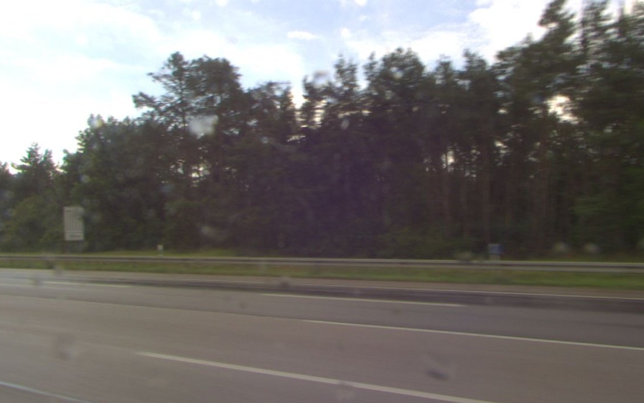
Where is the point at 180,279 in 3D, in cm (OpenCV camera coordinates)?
(-581, 311, 2329)

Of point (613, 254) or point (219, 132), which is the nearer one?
point (613, 254)

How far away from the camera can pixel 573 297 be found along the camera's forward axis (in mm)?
15025

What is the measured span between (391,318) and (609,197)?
22319mm

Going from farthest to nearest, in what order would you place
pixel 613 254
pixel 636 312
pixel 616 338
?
pixel 613 254 → pixel 636 312 → pixel 616 338

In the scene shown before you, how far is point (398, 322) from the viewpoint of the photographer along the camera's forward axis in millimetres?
10578

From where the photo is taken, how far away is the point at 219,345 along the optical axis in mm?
8304

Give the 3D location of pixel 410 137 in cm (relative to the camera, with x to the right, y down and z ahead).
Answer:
(577, -397, 3666)

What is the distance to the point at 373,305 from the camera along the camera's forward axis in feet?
43.4

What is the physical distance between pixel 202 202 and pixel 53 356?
37543 millimetres

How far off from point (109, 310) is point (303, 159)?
24684mm

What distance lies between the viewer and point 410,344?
27.2ft

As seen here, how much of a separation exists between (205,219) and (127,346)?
3711 cm

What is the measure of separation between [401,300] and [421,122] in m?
23.9

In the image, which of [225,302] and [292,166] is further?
[292,166]

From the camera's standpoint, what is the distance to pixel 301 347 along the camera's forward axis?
26.6 ft

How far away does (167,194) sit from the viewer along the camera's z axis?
4899 cm

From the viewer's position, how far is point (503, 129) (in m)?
43.1

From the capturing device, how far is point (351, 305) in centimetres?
1341

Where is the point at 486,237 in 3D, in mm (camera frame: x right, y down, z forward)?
(10465, 2202, 35398)

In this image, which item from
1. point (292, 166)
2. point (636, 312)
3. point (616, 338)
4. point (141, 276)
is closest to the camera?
point (616, 338)

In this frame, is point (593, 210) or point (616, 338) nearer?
point (616, 338)

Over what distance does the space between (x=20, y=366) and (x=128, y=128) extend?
5122 cm
